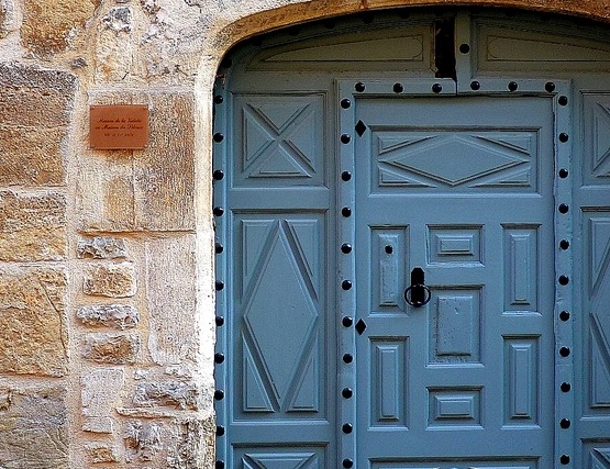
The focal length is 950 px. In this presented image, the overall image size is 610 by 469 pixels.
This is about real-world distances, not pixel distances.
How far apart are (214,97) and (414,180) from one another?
2.57 ft

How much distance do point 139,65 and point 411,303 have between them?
4.15 ft

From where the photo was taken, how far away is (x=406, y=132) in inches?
137

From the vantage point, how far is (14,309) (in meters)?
3.17

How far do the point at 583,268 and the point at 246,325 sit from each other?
125cm

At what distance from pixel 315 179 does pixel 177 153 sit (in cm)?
54

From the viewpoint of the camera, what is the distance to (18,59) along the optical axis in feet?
10.4

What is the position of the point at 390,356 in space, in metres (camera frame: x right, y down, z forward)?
(0.31, 0.45, 3.46)

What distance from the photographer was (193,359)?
10.5 ft

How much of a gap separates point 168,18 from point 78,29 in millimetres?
300

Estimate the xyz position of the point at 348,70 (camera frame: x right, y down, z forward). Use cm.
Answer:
(16, -59, 347)

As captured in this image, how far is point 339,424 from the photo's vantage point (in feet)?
11.3

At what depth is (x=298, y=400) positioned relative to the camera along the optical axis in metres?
3.44

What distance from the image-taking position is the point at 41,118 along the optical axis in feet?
10.4

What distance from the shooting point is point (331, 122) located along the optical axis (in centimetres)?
347

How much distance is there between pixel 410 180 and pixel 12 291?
144 centimetres

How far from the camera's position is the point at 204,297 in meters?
3.25

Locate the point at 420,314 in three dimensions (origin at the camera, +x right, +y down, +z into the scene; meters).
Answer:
(0.42, 0.29, 3.46)
